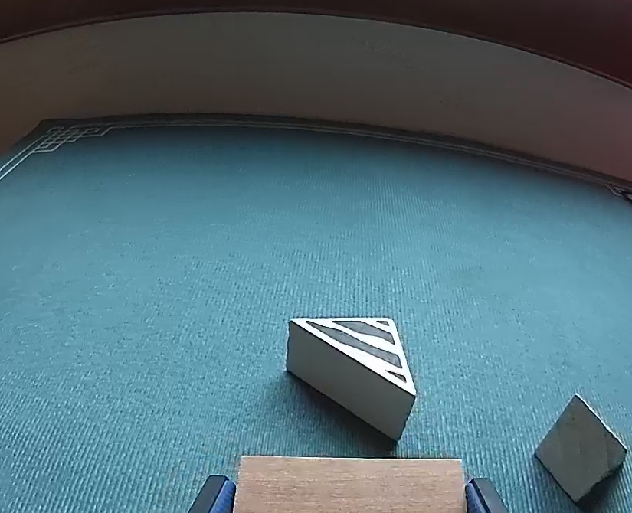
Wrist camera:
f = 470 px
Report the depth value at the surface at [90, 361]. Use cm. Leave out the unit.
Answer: 20.0
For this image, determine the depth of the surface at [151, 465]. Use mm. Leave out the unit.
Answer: 158
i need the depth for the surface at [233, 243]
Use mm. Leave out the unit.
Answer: 291
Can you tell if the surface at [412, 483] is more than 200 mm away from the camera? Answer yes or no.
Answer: No.
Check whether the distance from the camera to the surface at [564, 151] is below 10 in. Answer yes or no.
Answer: No.
